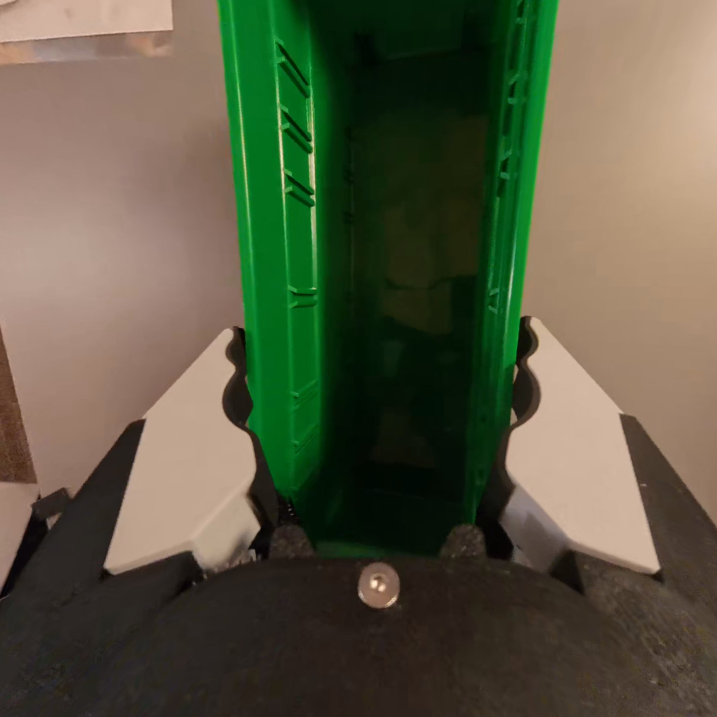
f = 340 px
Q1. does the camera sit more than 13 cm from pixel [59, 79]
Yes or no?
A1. Yes

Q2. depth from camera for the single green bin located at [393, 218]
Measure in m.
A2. 0.183 m

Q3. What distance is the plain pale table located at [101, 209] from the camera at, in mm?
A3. 260 mm

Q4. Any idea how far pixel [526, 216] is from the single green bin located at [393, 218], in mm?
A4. 95 mm

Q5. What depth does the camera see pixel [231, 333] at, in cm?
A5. 12.1 cm

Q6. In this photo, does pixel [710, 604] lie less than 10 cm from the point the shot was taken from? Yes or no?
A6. Yes

